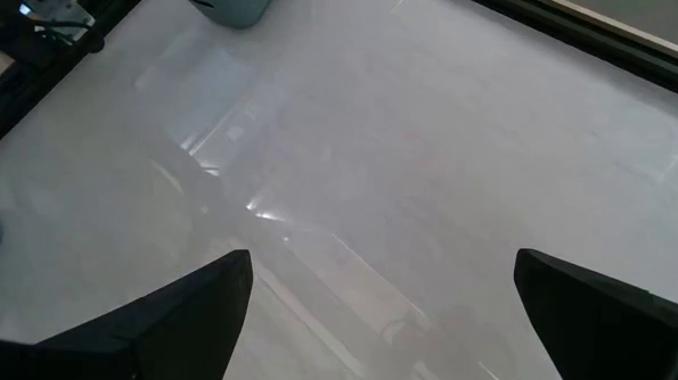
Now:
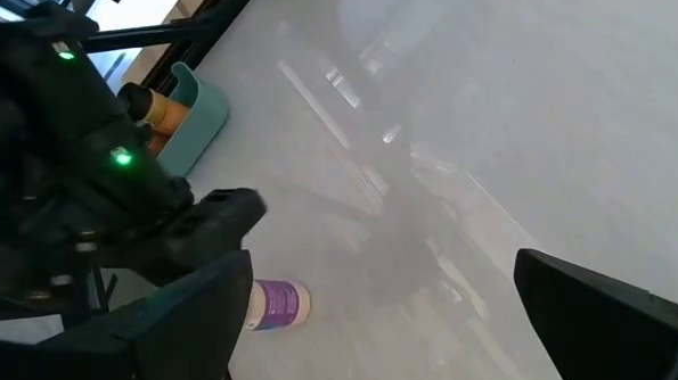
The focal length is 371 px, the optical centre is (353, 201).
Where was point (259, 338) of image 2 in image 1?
out of view
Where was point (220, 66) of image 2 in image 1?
out of view
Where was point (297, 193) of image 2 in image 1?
hidden
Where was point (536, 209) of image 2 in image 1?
[311, 336]
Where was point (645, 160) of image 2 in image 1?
[390, 284]
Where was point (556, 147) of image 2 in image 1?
[324, 273]
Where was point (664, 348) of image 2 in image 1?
on the gripper
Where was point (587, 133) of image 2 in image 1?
[347, 260]
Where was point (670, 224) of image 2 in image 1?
[410, 342]
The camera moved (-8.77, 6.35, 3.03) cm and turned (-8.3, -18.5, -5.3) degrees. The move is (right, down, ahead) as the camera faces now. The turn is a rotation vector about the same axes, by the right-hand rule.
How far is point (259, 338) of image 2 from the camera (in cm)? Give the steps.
In image 1: out of view, so can't triangulate
Estimated depth ≈ 41.1 cm
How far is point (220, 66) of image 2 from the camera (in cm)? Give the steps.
In image 1: out of view, so can't triangulate
Estimated depth ≈ 56.6 cm
